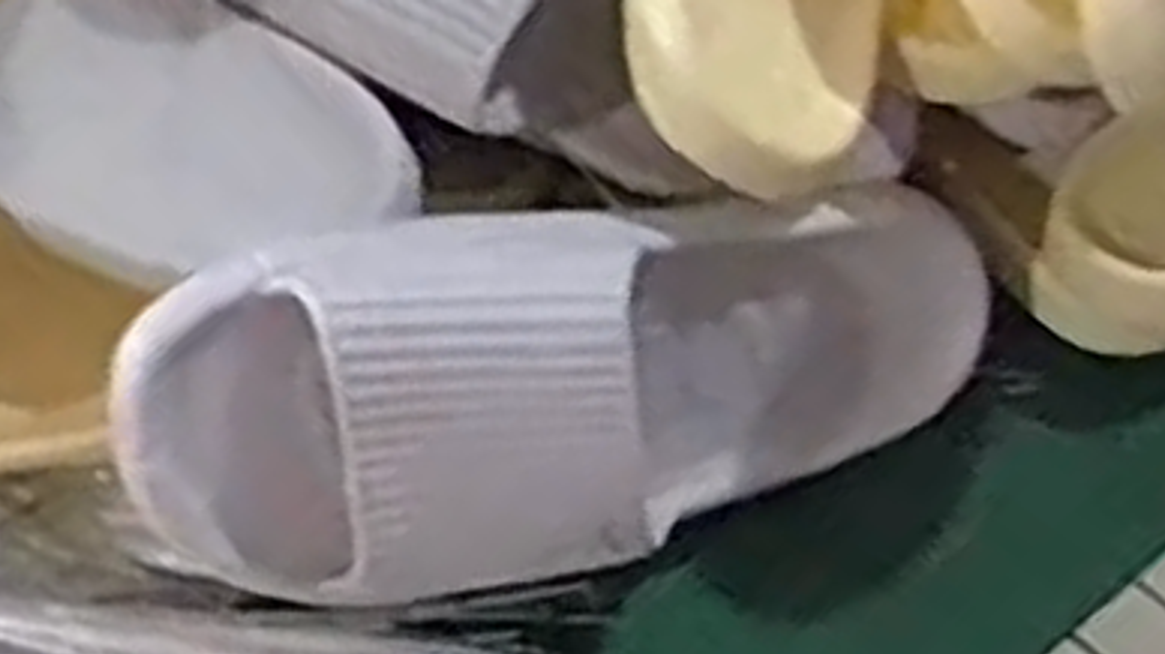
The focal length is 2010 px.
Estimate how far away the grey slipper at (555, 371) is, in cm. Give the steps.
Opposite edges: (112, 450), (992, 304)
Real size across the line of sight: about 26.6 cm
Size in the image = sqrt((992 - 112)^2 + (450 - 304)^2) = 892 px
Depth = focal length * real size / size in the image = 2010 * 26.6 / 892 = 59.9 cm
